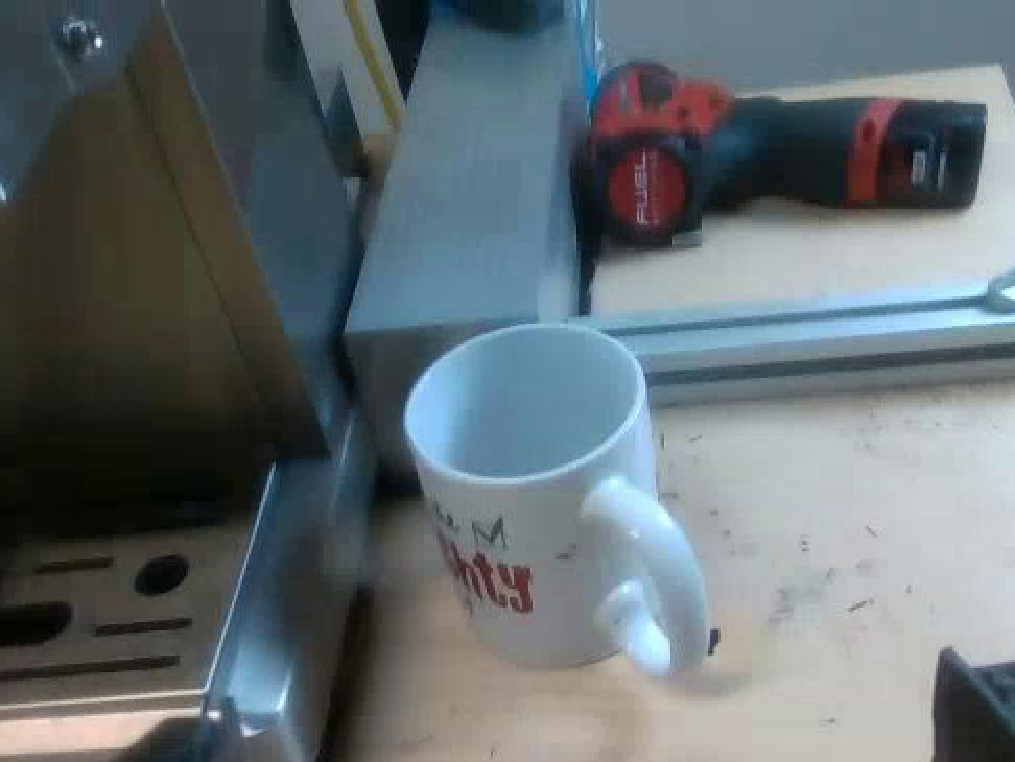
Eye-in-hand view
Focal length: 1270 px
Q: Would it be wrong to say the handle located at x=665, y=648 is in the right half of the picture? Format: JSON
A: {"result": "no"}
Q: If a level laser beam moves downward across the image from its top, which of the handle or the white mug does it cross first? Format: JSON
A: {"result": "the white mug"}
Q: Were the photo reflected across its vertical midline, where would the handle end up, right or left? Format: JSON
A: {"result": "left"}
